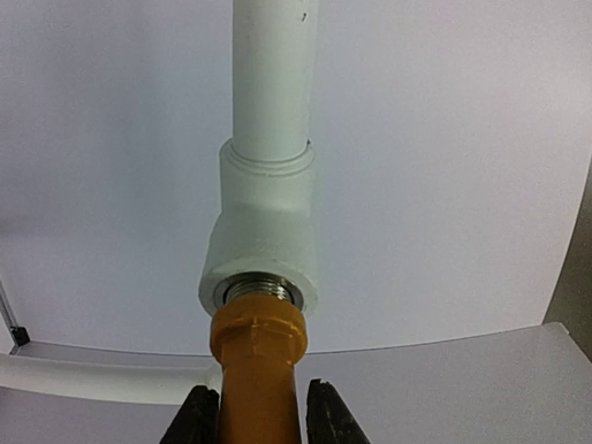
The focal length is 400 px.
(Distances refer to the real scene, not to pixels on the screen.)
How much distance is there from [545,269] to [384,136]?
0.402 m

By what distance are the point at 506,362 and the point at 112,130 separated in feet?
2.256

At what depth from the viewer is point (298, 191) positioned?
13.5 centimetres

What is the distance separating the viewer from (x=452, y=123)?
1.535ft

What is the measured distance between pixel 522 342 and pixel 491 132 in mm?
392

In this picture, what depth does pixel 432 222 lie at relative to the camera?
20.74 inches

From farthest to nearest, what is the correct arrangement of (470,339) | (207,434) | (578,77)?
(470,339) > (578,77) > (207,434)

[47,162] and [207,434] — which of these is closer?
[207,434]

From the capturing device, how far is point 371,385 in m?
0.556

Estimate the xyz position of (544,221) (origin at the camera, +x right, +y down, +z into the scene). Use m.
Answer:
(0.398, 0.003, 0.553)

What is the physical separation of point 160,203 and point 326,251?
22.4cm

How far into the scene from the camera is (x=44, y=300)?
1.704ft

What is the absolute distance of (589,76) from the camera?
18.08 inches

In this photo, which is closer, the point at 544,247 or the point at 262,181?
the point at 262,181

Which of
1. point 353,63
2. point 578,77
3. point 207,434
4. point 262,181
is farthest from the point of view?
point 578,77

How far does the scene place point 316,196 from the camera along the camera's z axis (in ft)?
1.607

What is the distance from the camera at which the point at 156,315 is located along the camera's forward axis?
54.9 centimetres

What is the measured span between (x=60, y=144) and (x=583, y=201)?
0.789 metres

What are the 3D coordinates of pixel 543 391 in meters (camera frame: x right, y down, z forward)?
(0.399, 0.273, 0.515)

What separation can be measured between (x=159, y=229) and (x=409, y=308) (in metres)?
0.386

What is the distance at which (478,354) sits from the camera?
0.603m

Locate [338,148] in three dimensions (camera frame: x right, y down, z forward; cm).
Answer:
(5.1, -8.7, 46.6)

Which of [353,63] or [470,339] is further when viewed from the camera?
[470,339]
